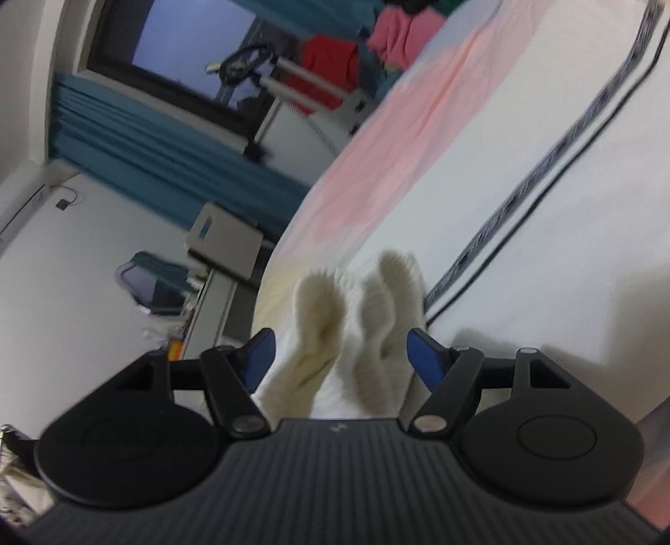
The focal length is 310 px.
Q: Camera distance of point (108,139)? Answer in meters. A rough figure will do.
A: 1.6 meters
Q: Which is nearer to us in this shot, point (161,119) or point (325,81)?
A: Point (325,81)
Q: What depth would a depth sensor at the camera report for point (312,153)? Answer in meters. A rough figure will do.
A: 1.7 meters
